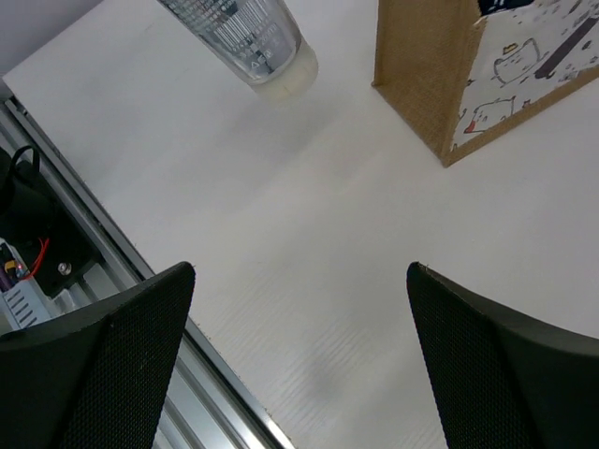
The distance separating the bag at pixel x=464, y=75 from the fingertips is 23 cm.
